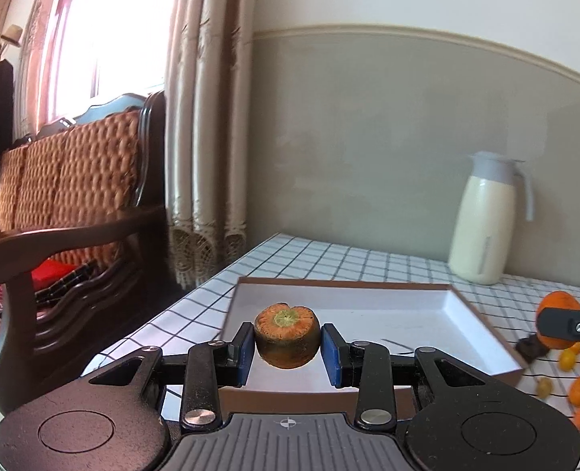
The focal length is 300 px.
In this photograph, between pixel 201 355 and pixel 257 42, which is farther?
pixel 257 42

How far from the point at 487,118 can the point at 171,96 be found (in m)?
0.748

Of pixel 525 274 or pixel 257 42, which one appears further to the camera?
pixel 257 42

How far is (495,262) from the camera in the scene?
504 millimetres

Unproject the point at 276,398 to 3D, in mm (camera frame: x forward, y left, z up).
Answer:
(213, 11, -129)

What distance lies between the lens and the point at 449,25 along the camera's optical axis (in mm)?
515

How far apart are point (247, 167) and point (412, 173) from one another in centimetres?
41.2

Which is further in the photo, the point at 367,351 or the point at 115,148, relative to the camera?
the point at 115,148

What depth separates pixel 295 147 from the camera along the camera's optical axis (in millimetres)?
718

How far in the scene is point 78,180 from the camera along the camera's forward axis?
31.44 inches

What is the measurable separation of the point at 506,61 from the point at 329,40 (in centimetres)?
44.0

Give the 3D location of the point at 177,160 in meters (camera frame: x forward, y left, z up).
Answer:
(0.658, 0.262, 0.180)

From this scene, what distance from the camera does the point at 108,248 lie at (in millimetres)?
716

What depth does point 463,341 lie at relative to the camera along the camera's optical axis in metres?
0.344

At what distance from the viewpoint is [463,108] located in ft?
1.830

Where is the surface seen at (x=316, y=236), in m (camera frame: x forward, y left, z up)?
(0.751, -0.067, -0.003)

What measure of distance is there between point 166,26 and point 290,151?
0.512 meters

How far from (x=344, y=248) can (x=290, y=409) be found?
1.652ft

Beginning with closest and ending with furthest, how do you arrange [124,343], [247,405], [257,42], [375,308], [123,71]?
[247,405], [124,343], [375,308], [257,42], [123,71]

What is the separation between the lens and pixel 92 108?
857 millimetres

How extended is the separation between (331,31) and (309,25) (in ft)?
0.204

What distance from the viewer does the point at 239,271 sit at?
1.751ft

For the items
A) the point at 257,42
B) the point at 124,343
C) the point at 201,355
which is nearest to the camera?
the point at 201,355
